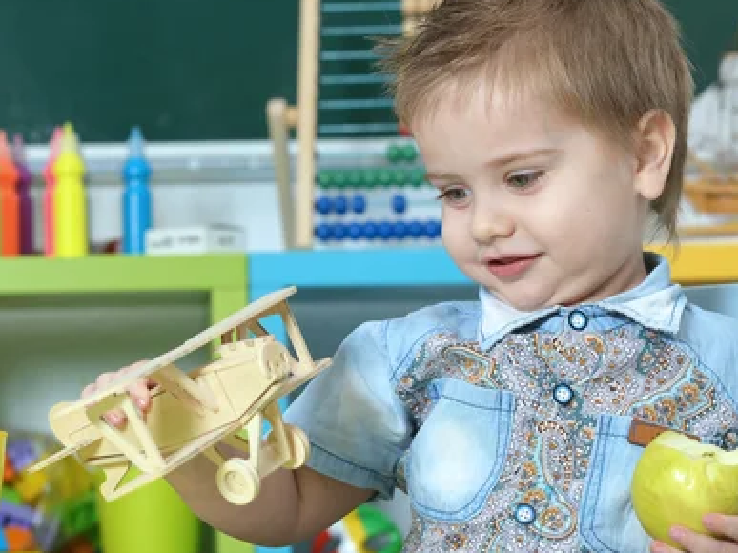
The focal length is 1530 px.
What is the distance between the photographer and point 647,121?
3.57 ft

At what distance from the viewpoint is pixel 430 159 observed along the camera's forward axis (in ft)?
3.42

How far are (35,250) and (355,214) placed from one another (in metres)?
0.50

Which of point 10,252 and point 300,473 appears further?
point 10,252

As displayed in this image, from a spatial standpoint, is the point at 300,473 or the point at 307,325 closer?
the point at 300,473

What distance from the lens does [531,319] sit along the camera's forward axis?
106 centimetres

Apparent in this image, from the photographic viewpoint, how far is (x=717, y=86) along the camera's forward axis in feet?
7.97

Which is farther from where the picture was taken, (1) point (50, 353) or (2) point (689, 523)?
(1) point (50, 353)

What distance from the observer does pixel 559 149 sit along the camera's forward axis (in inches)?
40.8

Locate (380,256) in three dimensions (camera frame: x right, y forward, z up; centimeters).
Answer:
(1, 197, 3)

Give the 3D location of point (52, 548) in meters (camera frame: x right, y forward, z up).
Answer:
(-0.44, 2.11, -0.38)

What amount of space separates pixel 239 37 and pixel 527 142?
4.85 ft

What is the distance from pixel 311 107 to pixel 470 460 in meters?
1.23

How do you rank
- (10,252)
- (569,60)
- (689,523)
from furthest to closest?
(10,252) → (569,60) → (689,523)

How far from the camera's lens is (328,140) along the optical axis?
243 centimetres

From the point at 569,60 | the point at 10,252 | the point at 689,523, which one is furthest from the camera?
the point at 10,252

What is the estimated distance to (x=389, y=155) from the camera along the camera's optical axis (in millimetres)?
2295

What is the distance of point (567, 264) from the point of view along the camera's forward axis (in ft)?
3.44

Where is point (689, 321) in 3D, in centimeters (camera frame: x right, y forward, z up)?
(23, 109, -3)

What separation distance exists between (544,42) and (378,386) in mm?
269

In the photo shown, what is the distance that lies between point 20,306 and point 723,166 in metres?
1.11

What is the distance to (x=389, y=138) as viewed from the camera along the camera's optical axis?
2429 millimetres

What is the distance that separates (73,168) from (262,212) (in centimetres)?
37
